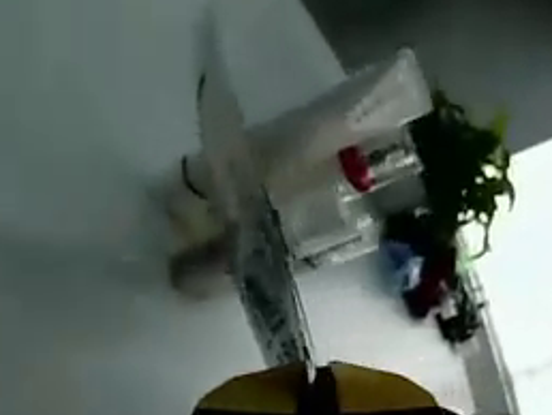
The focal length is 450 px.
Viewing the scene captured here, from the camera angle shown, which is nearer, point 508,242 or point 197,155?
point 197,155

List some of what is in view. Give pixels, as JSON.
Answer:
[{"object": "flat sachet", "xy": [255, 223]}]

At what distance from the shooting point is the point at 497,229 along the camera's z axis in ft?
7.16

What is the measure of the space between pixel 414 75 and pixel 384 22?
9.618 feet

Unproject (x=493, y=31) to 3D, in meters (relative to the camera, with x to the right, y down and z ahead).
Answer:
(1.372, -1.104, 2.473)

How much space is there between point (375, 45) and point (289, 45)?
7.207ft

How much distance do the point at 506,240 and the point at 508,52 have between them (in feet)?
3.86

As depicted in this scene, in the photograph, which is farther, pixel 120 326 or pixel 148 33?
pixel 148 33

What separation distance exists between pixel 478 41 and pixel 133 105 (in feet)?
9.06

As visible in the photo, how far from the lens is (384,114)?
252mm

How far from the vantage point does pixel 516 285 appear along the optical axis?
6.744 feet

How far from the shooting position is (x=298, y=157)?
0.27m

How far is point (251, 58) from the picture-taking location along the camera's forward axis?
59.3 centimetres

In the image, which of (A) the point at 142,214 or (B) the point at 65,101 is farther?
(A) the point at 142,214

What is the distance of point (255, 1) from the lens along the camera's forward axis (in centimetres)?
73.4

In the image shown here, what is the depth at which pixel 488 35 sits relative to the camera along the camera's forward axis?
8.129 feet

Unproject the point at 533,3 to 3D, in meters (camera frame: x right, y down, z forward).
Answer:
(1.685, -1.319, 2.395)

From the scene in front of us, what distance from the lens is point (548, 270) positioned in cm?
198.9
